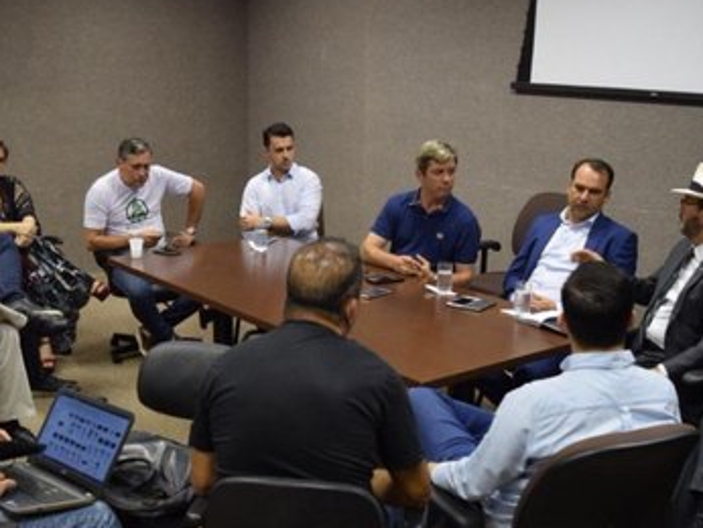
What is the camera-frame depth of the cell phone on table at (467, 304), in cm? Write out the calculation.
Opposite edges: (447, 301), (494, 306)
Physical span across the view ≈ 18.0 cm
Span in the image = √((494 - 447)² + (306 - 301)²) = 47 px
Focal length ≈ 920 px
Depth = focal length · physical span / span in the image = 920 · 18.0 / 47 = 352.3 cm
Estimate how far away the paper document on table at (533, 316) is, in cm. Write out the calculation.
Opposite edges: (500, 312), (559, 314)
Physical span across the view ≈ 21.0 cm
Span in the image = √((559 - 500)² + (314 - 312)²) = 59 px
Depth = focal length · physical span / span in the image = 920 · 21.0 / 59 = 327.5 cm
